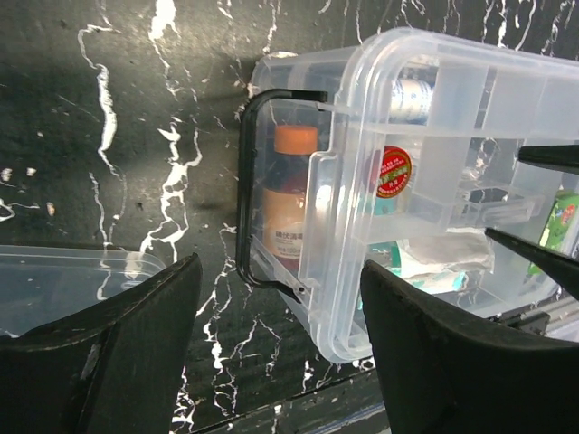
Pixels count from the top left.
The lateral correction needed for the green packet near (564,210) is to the right.
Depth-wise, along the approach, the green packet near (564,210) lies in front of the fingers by 0.074 metres.
